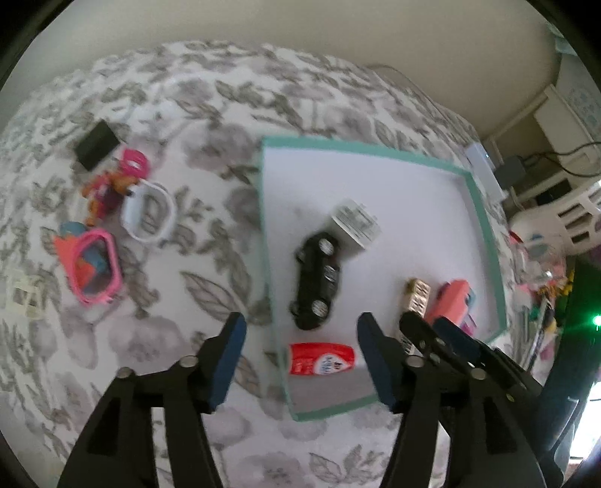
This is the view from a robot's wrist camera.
[request] What gripper opening do I need for the black toy car near [318, 255]?
A) 3 centimeters
B) 5 centimeters
[reply] A)
[request] Length of the black toy car near [318, 255] (longest side)?
A) 5 centimeters
B) 3 centimeters
C) 7 centimeters
D) 2 centimeters
[reply] C)
[request] Estimate how far from the lens the black toy car near [318, 255] is.
A) 3 centimeters
B) 9 centimeters
C) 5 centimeters
D) 16 centimeters
[reply] D)
